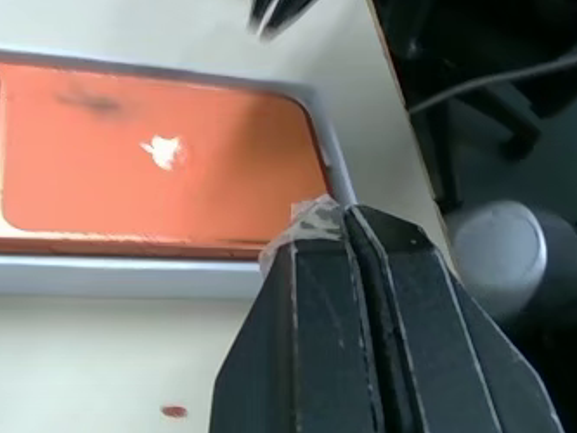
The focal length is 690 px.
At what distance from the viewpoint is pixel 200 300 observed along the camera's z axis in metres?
0.221

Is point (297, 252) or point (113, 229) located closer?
point (297, 252)

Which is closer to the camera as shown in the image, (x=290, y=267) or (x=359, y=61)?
(x=290, y=267)

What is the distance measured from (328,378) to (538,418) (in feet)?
0.063

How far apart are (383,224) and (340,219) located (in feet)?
0.038

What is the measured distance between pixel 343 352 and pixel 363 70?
27.5 cm

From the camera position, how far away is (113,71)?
0.261 metres

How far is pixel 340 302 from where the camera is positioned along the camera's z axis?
71mm

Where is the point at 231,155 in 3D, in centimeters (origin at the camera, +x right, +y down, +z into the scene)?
(-2.1, -2.3, 25.5)

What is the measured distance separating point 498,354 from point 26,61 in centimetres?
22.8

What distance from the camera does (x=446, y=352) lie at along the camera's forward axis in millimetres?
66

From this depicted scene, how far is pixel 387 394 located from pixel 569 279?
0.385 metres

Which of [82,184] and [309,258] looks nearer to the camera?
[309,258]

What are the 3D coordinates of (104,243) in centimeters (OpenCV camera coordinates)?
(-5.7, 0.8, 21.3)

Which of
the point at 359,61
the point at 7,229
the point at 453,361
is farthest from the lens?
the point at 359,61

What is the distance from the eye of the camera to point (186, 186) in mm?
239

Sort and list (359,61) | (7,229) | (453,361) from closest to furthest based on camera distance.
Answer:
(453,361) < (7,229) < (359,61)

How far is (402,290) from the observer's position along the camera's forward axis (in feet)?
0.235

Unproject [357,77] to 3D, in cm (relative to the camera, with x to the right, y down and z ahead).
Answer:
(3.2, -6.6, 32.0)

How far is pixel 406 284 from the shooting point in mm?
72

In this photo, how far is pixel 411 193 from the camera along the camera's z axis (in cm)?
28.8

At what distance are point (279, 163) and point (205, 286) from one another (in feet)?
0.204

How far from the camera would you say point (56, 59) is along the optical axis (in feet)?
0.827
